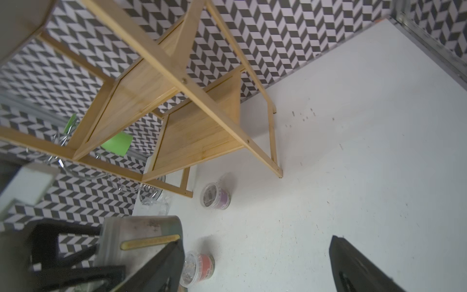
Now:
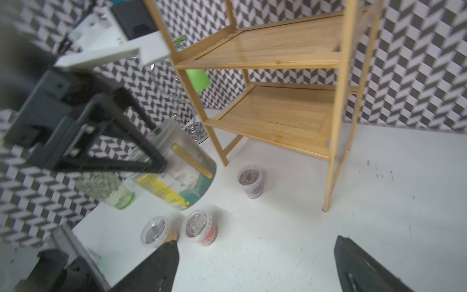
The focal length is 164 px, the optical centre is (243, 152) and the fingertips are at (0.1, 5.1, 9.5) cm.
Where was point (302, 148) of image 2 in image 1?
[223, 151]
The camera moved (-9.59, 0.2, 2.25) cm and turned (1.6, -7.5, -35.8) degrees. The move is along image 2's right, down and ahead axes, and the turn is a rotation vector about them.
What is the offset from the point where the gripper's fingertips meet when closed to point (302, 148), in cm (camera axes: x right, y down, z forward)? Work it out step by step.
Same point in image 1: (223, 151)
Lens distortion: small
Without the rotation = (223, 151) rotated by (-1.6, 7.5, 35.8) degrees = (246, 150)
Parallax in x = 246 − 302 = -56 px
Pixels from centre = 246 − 243 = 3 px
Depth = (focal length × move right − pixels from centre × move ahead) ÷ parallax = (164 × (-9.59) − 3 × 2.25) ÷ (-56) = (-1572.76 − 6.75) ÷ (-56) = -1579.51 ÷ (-56) = 28.2 cm
Right of the camera ≈ 10.0 cm
Down from the camera ≈ -0.6 cm
Offset = (right, down, depth) − fingertips = (10.0, -0.6, 28.2) − (0.1, 5.1, 9.5) = (9.9, -5.7, 18.7) cm
Would closing now pinch that exact spot? no
